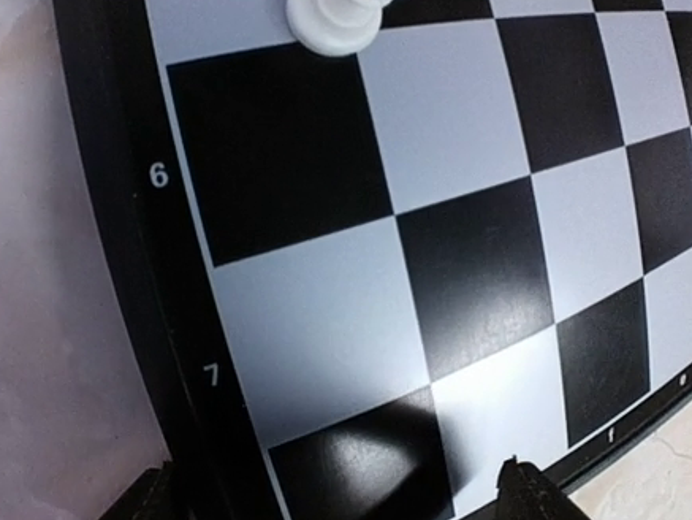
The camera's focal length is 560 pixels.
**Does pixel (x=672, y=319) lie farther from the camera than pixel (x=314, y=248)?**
yes

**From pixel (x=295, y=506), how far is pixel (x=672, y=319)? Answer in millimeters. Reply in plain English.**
The segment joining pixel (x=295, y=506) and pixel (x=672, y=319) has a length of 104 mm.

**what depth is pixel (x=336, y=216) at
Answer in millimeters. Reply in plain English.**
Looking through the camera, pixel (x=336, y=216) is about 92 mm away.

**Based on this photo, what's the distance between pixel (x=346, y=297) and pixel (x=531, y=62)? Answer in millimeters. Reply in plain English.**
The distance from pixel (x=346, y=297) to pixel (x=531, y=62) is 62 mm.

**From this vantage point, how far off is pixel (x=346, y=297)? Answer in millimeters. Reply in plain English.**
The distance from the camera to pixel (x=346, y=297) is 94 mm.

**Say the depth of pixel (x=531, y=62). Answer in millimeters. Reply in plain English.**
The camera sees pixel (x=531, y=62) at a depth of 106 mm.

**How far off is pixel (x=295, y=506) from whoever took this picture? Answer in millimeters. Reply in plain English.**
The distance between the camera and pixel (x=295, y=506) comes out to 92 mm.

